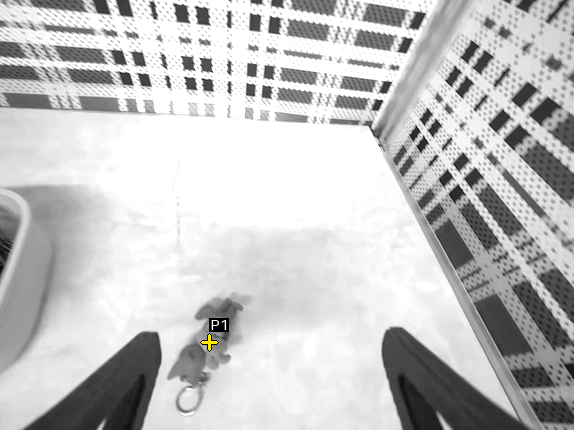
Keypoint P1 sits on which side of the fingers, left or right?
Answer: Left.
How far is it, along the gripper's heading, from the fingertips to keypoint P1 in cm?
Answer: 9.0 centimeters.
